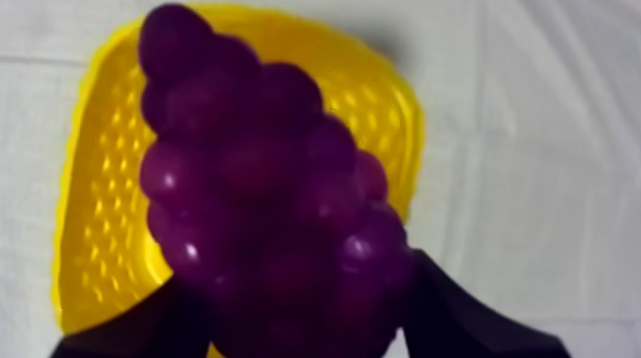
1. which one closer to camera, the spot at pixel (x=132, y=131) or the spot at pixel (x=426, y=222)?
the spot at pixel (x=132, y=131)
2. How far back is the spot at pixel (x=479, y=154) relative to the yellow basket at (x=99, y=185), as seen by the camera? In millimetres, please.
117 millimetres
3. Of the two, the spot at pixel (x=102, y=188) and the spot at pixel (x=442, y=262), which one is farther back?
the spot at pixel (x=442, y=262)
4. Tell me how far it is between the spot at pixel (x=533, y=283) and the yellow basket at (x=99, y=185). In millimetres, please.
362 millimetres
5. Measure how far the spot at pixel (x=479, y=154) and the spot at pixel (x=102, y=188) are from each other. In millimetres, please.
278 millimetres
